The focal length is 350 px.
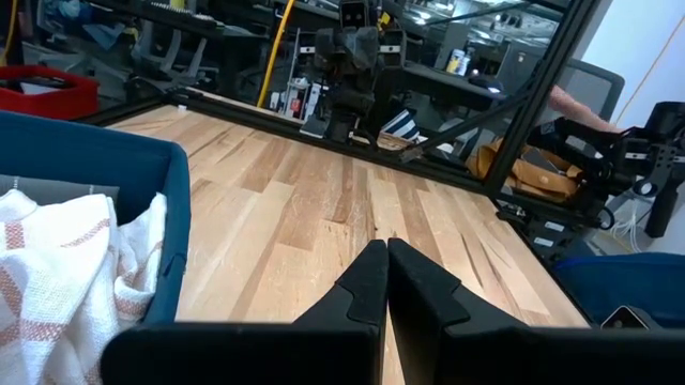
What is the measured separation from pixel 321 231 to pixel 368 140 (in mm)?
414

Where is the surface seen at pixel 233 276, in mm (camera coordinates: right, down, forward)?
(-106, 76, 330)

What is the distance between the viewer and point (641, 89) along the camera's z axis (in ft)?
8.755

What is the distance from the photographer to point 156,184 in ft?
0.800

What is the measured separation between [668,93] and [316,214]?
3.352m

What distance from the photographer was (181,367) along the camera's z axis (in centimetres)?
3.6

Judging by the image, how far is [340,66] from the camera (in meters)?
0.606

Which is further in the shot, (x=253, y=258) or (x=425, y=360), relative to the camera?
(x=253, y=258)

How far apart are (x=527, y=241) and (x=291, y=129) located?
1.683 ft

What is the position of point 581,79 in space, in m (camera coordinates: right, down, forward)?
(0.722, -0.359, 1.048)

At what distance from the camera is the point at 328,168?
0.646 metres

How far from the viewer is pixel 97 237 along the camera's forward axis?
18.7 centimetres

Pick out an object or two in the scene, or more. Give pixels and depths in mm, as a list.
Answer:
- towel (59, 266): 157 mm

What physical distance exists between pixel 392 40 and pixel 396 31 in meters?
0.014

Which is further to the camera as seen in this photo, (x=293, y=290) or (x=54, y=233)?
(x=293, y=290)

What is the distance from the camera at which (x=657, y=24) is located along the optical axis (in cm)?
254.8

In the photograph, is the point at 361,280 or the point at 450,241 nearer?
the point at 361,280

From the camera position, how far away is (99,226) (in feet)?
0.641
